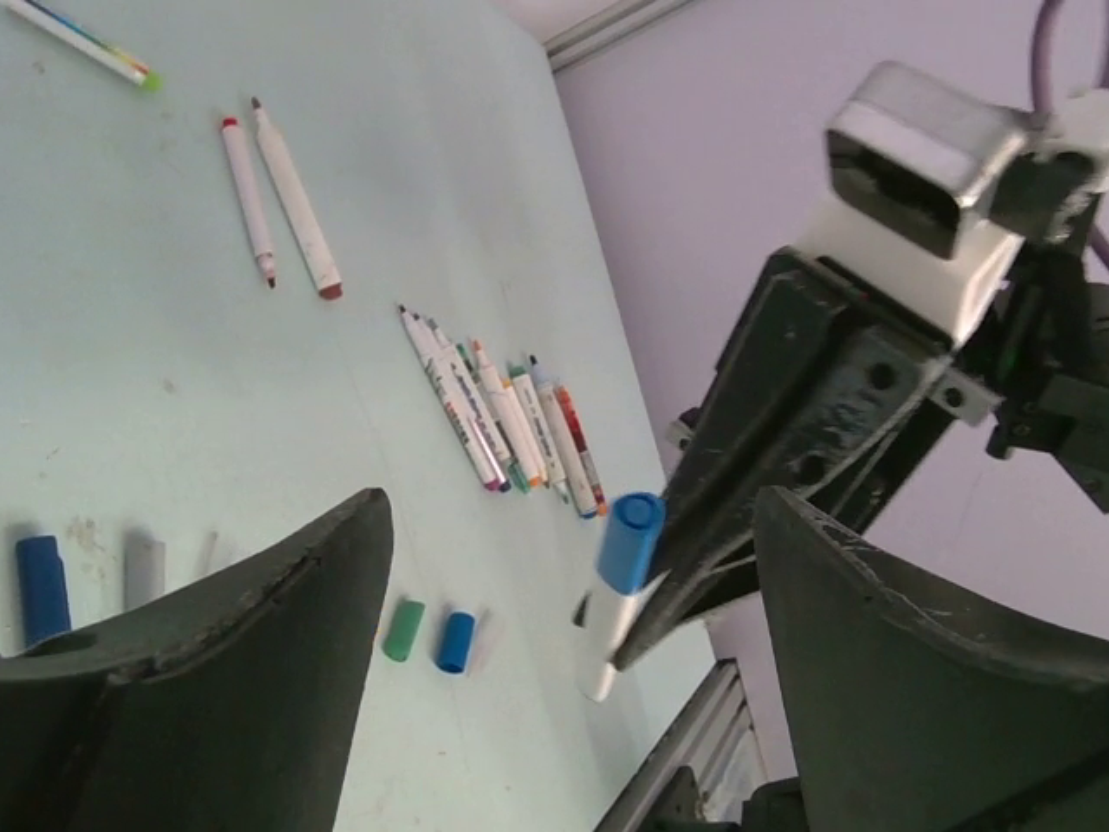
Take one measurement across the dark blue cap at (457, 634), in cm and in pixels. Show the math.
Physical size ≈ 3.4 cm
Edge pixels: (449, 673), (463, 612)
Size in pixels = √((463 − 449)² + (673 − 612)²) = 63 px
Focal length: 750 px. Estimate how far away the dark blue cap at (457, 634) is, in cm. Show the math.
Distance from the camera = focal length × physical size / size in pixels = 750 × 3.4 / 63 = 40.5 cm
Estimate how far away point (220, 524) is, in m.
0.31
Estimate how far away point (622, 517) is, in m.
0.17
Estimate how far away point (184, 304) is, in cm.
32.5
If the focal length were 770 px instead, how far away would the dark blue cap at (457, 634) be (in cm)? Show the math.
Distance from the camera = focal length × physical size / size in pixels = 770 × 3.4 / 63 = 41.6 cm
